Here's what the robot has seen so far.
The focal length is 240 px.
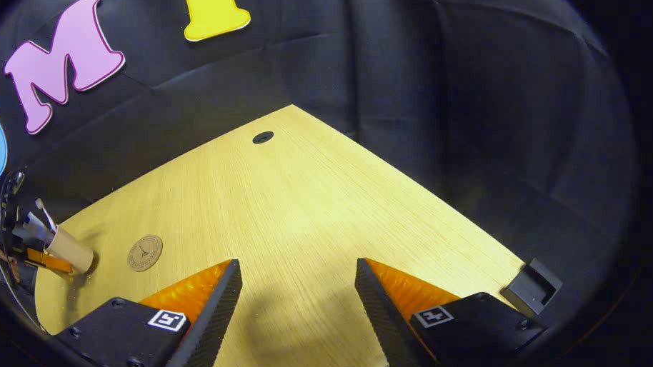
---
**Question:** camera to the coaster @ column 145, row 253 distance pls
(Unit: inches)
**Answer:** 11.3 in

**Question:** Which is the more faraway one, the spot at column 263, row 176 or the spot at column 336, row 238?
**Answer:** the spot at column 263, row 176

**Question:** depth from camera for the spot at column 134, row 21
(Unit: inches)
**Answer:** 9.5 in

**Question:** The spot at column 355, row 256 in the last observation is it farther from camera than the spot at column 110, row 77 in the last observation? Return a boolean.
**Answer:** false

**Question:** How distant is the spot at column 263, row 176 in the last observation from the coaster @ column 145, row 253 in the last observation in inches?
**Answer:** 10.8 in

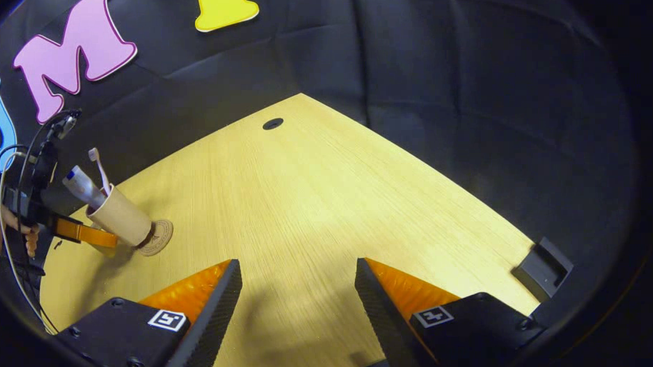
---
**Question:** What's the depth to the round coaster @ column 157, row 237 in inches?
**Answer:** 12.0 in

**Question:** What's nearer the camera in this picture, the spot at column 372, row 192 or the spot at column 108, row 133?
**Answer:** the spot at column 372, row 192

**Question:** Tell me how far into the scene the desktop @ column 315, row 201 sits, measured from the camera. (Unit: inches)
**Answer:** 12.3 in

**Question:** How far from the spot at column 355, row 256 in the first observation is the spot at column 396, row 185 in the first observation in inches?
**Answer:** 5.4 in

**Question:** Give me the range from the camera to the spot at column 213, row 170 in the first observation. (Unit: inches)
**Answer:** 17.9 in

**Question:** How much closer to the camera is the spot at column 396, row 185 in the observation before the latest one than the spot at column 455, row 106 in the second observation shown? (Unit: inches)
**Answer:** 6.3 in

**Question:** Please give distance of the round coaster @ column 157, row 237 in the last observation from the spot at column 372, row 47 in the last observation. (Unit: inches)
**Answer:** 27.1 in

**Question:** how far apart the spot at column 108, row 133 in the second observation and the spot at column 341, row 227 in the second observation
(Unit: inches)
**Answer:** 25.5 in

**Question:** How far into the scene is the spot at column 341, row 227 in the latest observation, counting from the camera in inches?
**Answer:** 10.7 in

